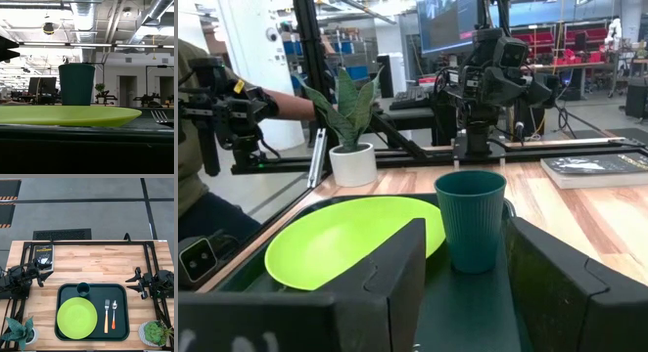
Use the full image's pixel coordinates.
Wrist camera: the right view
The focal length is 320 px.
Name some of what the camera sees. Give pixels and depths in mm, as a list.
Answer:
- cup [469, 220]: 335 mm

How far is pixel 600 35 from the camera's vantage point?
437.2 centimetres

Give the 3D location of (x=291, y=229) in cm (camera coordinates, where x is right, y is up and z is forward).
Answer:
(-18.0, -7.9, 48.2)

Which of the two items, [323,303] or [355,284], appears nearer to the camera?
[323,303]

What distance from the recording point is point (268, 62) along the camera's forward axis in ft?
12.630

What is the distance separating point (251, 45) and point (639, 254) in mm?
4265

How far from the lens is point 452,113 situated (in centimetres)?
113.1

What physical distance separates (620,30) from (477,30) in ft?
16.377

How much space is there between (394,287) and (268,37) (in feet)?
14.516

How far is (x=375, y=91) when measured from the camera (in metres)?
0.639

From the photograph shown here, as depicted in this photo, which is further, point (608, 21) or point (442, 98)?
point (608, 21)

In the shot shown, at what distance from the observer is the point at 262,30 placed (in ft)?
12.367

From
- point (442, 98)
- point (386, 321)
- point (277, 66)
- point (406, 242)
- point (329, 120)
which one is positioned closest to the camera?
point (386, 321)

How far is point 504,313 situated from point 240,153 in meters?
0.778

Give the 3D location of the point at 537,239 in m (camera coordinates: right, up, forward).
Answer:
(0.034, -0.017, 0.083)

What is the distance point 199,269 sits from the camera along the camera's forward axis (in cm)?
40.6

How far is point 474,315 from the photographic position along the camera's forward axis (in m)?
0.308

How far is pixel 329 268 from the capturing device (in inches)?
16.05
